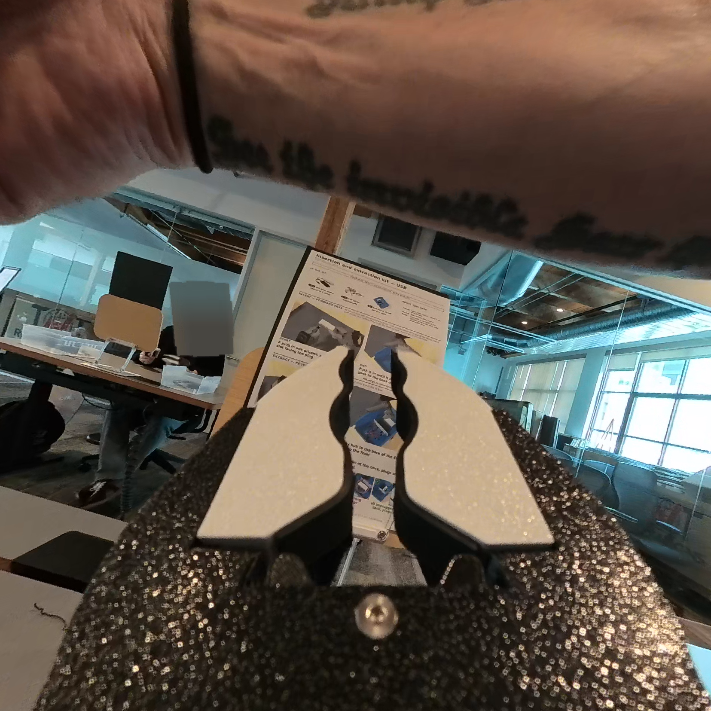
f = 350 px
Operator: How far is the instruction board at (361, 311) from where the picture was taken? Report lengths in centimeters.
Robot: 60.7 cm.
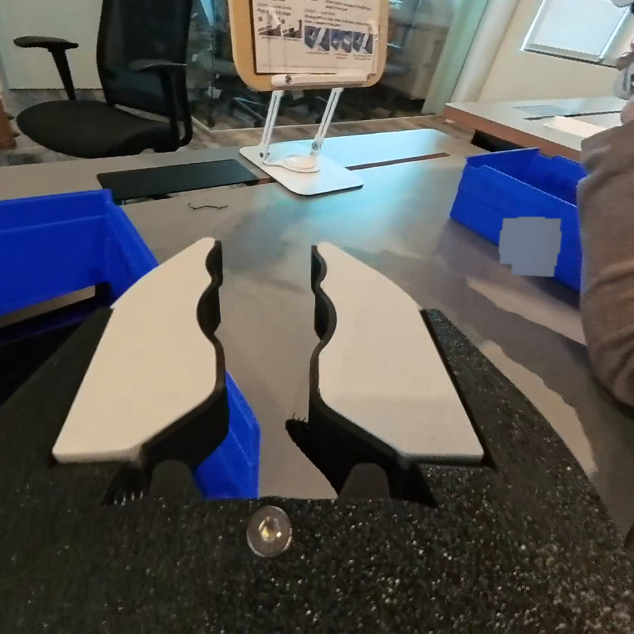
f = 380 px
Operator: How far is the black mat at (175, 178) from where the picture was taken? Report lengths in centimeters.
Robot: 57.8 cm.
